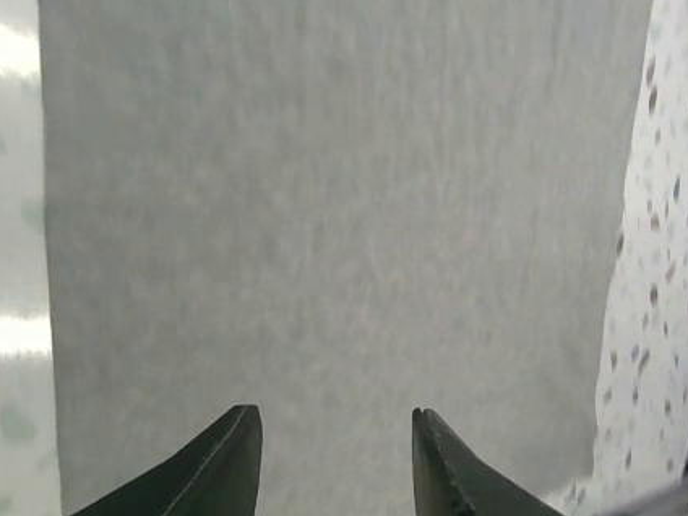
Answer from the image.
**Question:** 22 cm: is the surface at [485, 211] farther than that from the camera?
**Answer:** yep

**Question:** Compute the norm of the vector from the surface at [253, 146] to the surface at [362, 184]. Answer in a sentence.
**Answer:** The distance is about 7 cm.

**Question:** What's the depth to the surface at [253, 146]? Answer in a sentence.
**Answer:** The depth is 29 cm.

**Question:** depth of the surface at [12, 307]
Tell me briefly.
**Answer:** Somewhere near 24 cm.

**Question:** Camera distance of the surface at [302, 148]? Tell me briefly.
**Answer:** 31 cm from the camera.

